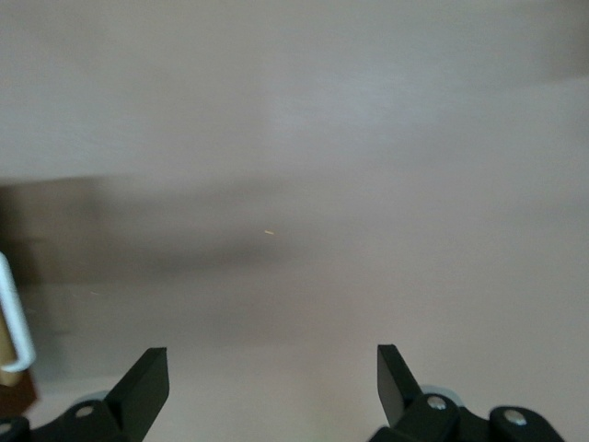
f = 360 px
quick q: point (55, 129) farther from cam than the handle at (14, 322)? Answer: yes
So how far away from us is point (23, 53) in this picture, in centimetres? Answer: 50.9 centimetres
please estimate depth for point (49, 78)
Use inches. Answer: 20.3 inches
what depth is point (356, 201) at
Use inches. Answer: 21.1 inches
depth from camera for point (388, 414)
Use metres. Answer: 0.142 metres
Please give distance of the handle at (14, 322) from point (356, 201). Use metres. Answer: 0.487 metres
